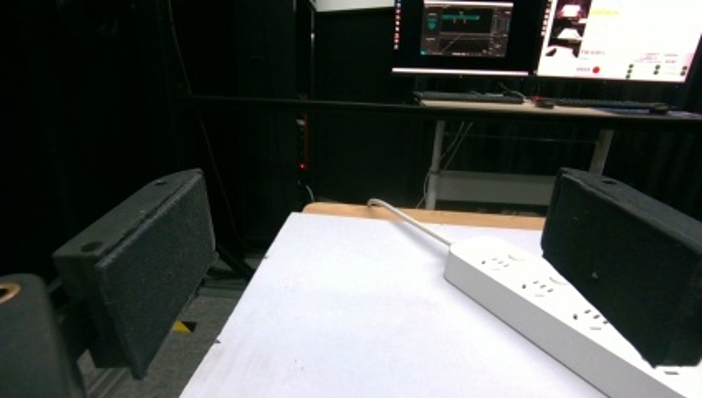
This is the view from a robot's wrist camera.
Tell me if the power strip at 530,299 is farther away than the spot at pixel 318,183.
no
Need the farther of the spot at pixel 542,262 and the spot at pixel 283,171 from the camera. Reply in plain English.
Looking at the spot at pixel 542,262 and the spot at pixel 283,171, the one further back is the spot at pixel 283,171.
Depth estimate for the spot at pixel 176,375, please. In m, please. A rough figure will do. Reply in plain English.
From where the picture was taken, the spot at pixel 176,375 is about 1.0 metres away.
Could you estimate how far the spot at pixel 601,55 is from the camera? In m, please. A rough figure will do. Reply in plain English.
The depth of the spot at pixel 601,55 is 1.5 metres.
Tell me the distance from the camera to the spot at pixel 235,27. In m, please. A rough figure will do. Reply in plain English.
The depth at the spot at pixel 235,27 is 1.2 metres.
The spot at pixel 441,90 — depth? In m, please. A rough figure will do. Reply in plain English.
The spot at pixel 441,90 has a depth from the camera of 1.8 metres.
How far does the spot at pixel 601,55 sit from the power strip at 530,299? In m, please. A rough figure will do. Reply in plain English.
The real-world distance between the power strip at 530,299 and the spot at pixel 601,55 is approximately 1.7 metres.
What's the as-the-crow-flies distance from the spot at pixel 542,262 to the spot at pixel 441,90? In m, please. A rough figure will do. Reply in plain English.
A string stretched from the spot at pixel 542,262 to the spot at pixel 441,90 would measure 1.6 metres.
